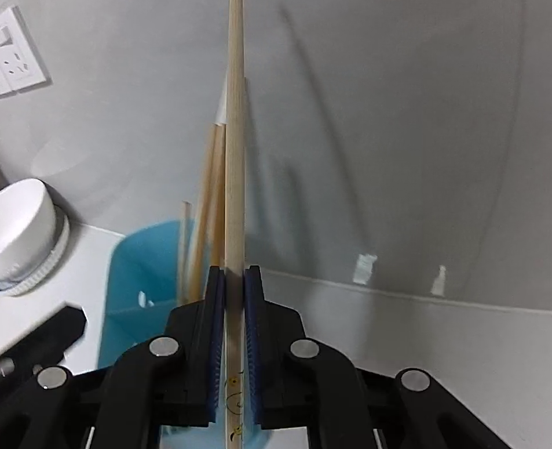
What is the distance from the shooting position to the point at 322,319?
0.333m

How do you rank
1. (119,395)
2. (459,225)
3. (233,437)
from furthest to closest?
(459,225)
(233,437)
(119,395)

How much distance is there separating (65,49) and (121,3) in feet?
0.296

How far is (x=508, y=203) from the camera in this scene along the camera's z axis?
21.0cm

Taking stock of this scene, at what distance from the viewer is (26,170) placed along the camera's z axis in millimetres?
459

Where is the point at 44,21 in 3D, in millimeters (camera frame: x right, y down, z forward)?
(-200, -175, 226)

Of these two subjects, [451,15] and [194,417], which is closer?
[194,417]

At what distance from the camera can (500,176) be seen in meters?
0.198

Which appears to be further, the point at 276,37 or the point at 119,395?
the point at 276,37

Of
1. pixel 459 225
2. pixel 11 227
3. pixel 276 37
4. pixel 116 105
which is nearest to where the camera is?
pixel 276 37

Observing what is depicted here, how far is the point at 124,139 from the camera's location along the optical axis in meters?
0.308

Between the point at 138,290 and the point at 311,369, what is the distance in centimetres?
23.4

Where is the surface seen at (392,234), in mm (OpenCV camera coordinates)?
(93, 9, 274)

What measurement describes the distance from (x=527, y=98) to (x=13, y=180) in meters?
0.718

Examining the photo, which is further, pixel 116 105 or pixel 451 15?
pixel 116 105

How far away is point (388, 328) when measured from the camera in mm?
312

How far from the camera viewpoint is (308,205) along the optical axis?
28.4 cm

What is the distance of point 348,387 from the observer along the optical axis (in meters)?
0.068

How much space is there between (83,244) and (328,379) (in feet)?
1.621

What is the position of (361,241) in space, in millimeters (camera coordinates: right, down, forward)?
(71, 14, 293)

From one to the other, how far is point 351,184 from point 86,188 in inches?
13.24

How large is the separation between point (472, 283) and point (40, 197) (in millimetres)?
522

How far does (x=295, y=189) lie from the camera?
27.7 centimetres
